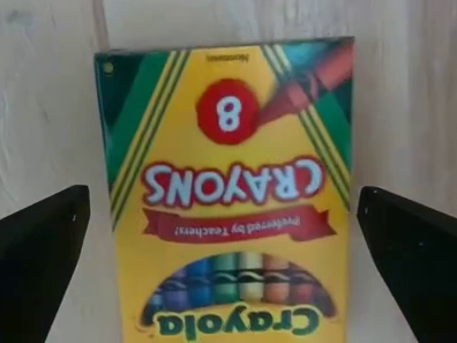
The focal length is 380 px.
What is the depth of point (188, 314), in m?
0.11
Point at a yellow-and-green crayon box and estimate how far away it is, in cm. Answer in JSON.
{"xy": [223, 169], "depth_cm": 10.2}
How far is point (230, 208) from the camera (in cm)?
10.4
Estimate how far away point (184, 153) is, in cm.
10.2
